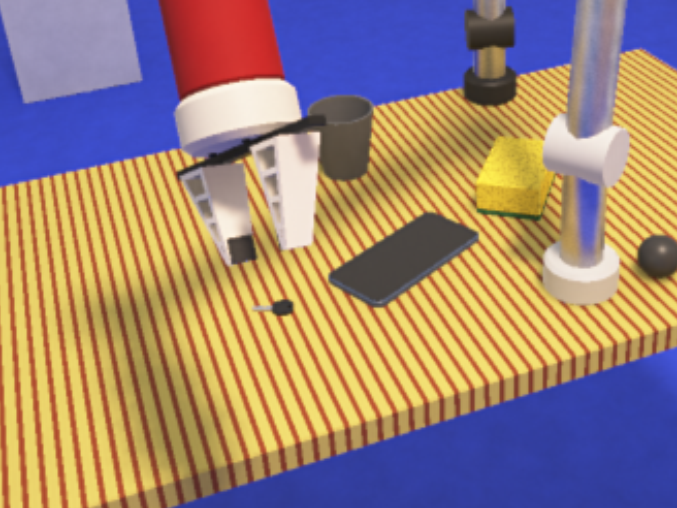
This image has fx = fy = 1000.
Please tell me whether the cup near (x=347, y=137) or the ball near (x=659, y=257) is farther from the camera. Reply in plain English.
The cup.

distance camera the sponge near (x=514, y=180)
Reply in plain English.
That's 1065 millimetres.

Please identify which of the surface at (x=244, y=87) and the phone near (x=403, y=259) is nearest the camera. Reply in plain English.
It looks like the surface at (x=244, y=87) is nearer.

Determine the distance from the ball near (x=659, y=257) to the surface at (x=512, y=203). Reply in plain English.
They're about 182 millimetres apart.

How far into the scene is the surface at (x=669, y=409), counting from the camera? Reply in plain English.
The camera is 1801 millimetres from the surface at (x=669, y=409).

